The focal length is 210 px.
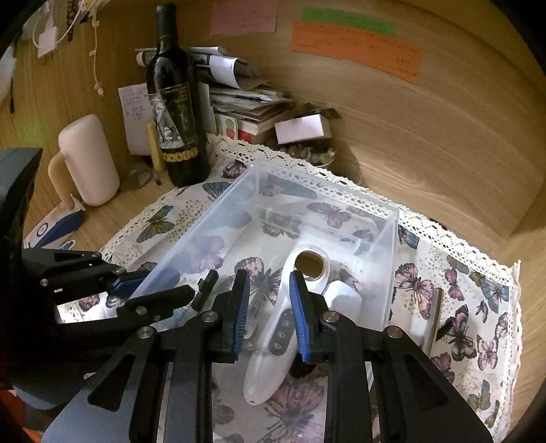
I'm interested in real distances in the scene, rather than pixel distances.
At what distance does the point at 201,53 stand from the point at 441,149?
38.5 centimetres

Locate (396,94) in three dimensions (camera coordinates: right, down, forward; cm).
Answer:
(19.3, -19.8, 22.6)

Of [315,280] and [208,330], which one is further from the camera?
[315,280]

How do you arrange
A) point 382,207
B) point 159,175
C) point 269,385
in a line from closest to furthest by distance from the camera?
1. point 269,385
2. point 382,207
3. point 159,175

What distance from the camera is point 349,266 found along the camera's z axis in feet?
0.736

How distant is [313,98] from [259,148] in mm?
134

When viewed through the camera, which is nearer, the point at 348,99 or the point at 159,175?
the point at 348,99

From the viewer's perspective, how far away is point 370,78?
0.757 ft

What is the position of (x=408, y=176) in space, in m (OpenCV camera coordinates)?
(0.242, -0.085, 0.296)

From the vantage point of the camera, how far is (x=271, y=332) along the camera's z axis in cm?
15.5

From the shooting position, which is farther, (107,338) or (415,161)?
(415,161)

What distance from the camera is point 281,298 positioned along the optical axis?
0.575 ft

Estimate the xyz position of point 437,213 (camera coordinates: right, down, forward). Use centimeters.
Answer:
(31.4, -2.4, 29.4)

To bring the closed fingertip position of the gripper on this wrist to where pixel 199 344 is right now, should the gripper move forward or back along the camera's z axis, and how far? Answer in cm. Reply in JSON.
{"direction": "back", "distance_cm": 6.6}

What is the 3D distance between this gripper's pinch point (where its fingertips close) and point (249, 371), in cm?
8.2

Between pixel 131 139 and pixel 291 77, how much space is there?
0.322 metres

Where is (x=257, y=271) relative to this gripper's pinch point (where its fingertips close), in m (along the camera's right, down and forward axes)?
(-0.011, 0.010, 0.086)

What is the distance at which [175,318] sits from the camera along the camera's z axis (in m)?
0.173

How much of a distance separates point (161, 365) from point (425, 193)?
1.347 feet

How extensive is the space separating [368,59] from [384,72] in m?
0.032

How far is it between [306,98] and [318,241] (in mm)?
243

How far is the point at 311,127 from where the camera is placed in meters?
0.272

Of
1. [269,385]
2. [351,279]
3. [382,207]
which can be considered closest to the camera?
[269,385]

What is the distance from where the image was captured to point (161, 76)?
0.195 m

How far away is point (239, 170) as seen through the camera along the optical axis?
1.021 feet

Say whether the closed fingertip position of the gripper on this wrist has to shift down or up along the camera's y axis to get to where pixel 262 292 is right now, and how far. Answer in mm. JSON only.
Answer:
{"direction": "down", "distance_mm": 29}

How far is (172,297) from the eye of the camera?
129mm
